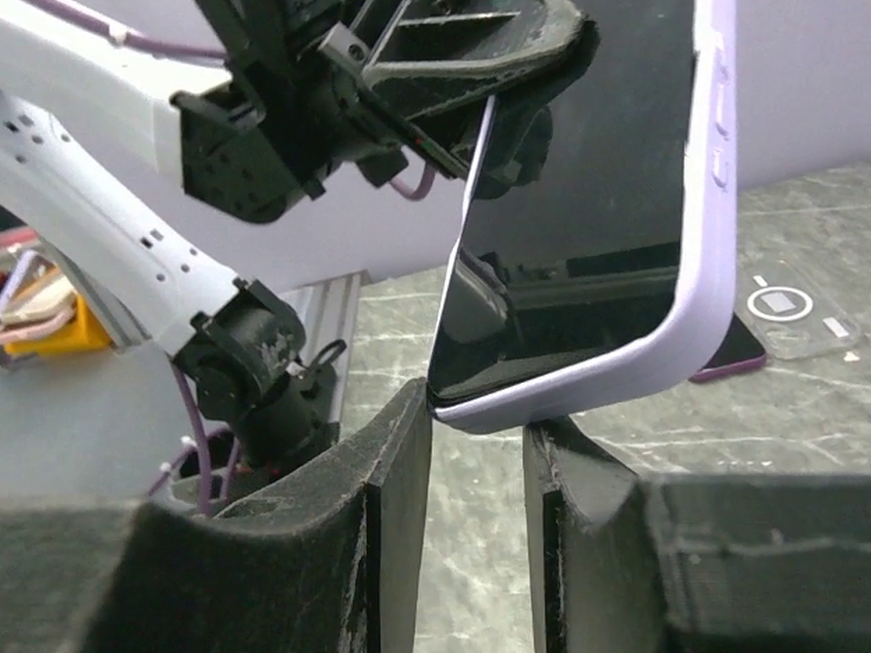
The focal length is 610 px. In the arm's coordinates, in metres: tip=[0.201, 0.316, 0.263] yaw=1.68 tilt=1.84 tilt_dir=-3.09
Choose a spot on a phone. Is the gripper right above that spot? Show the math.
Phone: at (587, 302)
Going straight down, the gripper lands at: (482, 397)
Offset right in the image ~ 0.028 m
Offset up in the image ~ -0.022 m (measured in the arm's xy plane; from this camera angle, the point appears above the landing spot)
Image right, in the arm's axes = (cos(yaw), sin(yaw)) = (cos(1.68), sin(1.68)) = (-0.109, 0.994)
Image up, in the arm's axes = (-sin(yaw), cos(yaw)) = (-0.994, -0.109)
Move = offset right * image right + offset up * image up = 0.028 * (-0.109, 0.994) + (-0.022) * (-0.994, -0.109) = (0.019, 0.030) m
New position = tip + move = (0.201, 0.316) + (0.019, 0.030) = (0.220, 0.346) m
Distance to move = sqrt(0.019**2 + 0.030**2) = 0.036 m
Lined up (within 0.02 m)? 0.036 >= 0.02, so no
